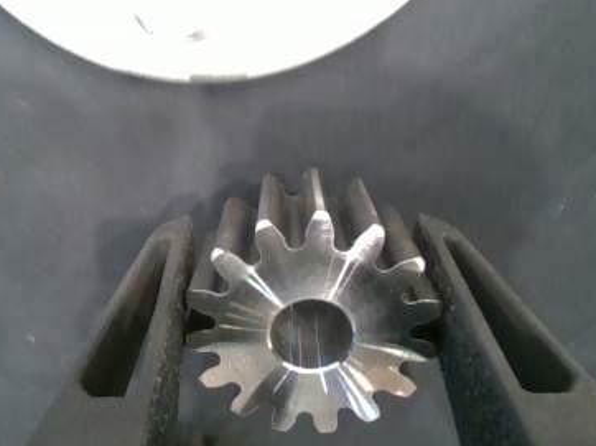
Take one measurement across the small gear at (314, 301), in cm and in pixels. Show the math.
True size ≈ 5.4 cm
Opposite edges: (314, 170), (314, 425)
Apparent size = 425 − 170 = 255 px
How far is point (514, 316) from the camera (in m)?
0.089
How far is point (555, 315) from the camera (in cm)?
15.0
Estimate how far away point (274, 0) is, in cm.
11.8
